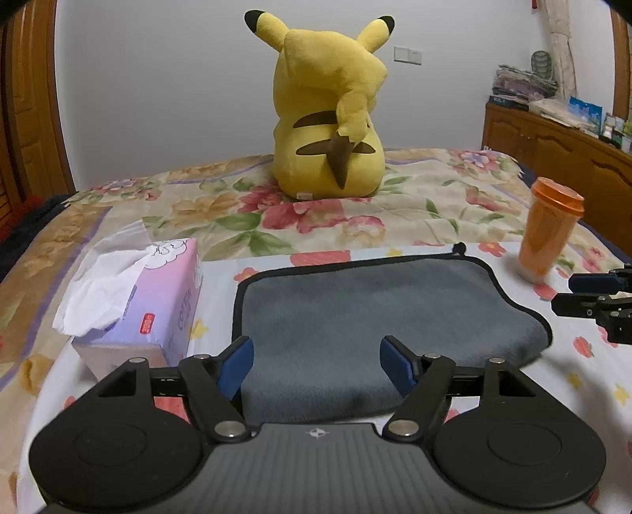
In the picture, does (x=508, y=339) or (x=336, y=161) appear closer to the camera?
(x=508, y=339)

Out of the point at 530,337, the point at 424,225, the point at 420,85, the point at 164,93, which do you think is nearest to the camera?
the point at 530,337

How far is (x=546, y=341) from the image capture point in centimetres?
21.9

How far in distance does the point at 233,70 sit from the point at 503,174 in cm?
129.3

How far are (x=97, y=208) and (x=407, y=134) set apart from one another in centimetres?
159.1

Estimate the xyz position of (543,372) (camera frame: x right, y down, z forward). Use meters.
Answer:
(0.223, 0.098, 0.217)

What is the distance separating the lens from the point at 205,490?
1.53 inches

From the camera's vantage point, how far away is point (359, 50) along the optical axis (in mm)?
415

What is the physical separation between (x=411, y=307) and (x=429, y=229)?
0.24 meters

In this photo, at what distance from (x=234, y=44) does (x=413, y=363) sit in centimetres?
158.1

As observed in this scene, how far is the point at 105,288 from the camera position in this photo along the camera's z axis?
20.8cm

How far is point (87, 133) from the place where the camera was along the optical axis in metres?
1.12

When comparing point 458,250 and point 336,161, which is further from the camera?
point 336,161

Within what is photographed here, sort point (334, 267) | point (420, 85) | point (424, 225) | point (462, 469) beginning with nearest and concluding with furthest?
point (462, 469) → point (334, 267) → point (424, 225) → point (420, 85)

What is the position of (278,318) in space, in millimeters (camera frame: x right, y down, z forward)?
(-38, 41, 271)

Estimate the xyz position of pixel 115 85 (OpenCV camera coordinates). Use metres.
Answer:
(-1.074, -0.994, 1.018)

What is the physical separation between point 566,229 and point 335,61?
1.460ft

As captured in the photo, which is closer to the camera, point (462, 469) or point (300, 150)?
point (462, 469)

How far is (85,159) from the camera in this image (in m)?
1.20

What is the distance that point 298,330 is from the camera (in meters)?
0.26

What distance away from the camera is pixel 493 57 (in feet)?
4.02

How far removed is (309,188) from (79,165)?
63.83 inches

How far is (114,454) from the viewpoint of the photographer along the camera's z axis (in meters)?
0.04
